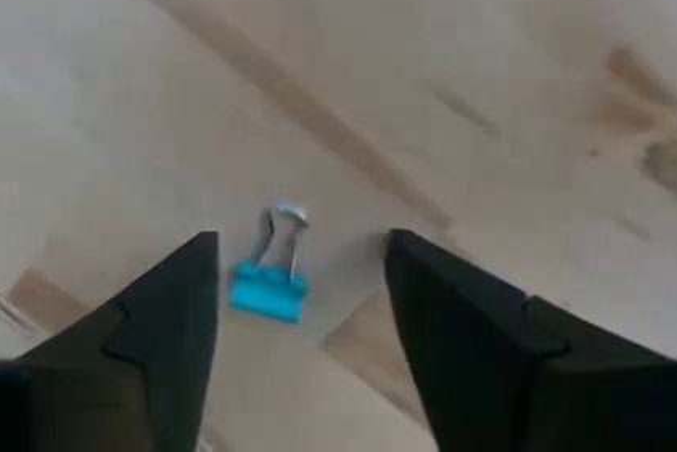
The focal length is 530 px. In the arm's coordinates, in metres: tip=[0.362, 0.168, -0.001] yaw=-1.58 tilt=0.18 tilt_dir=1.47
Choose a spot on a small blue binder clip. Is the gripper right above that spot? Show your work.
Small blue binder clip: pixel (270, 285)
Where the gripper would land: (315, 239)
Gap right in the picture ≈ -0.010 m
Gap up in the picture ≈ -0.010 m
Picture right, in the arm's axes = (cos(yaw), sin(yaw)) = (cos(-1.58), sin(-1.58)) = (-0.009, -1.000)
Picture up, in the arm's axes = (-sin(yaw), cos(yaw)) = (1.000, -0.009)
Move = gap right × picture right + gap up × picture up = -0.010 × (-0.009, -1.000) + (-0.010) × (1.000, -0.009) = (-0.010, 0.010) m
Target = tip + move = (0.362, 0.168) + (-0.010, 0.010) = (0.352, 0.178) m
Length of the move = √((-0.010)² + 0.010²) = 0.014 m
Lined up (within 0.02 m)? 0.014 < 0.02, so yes
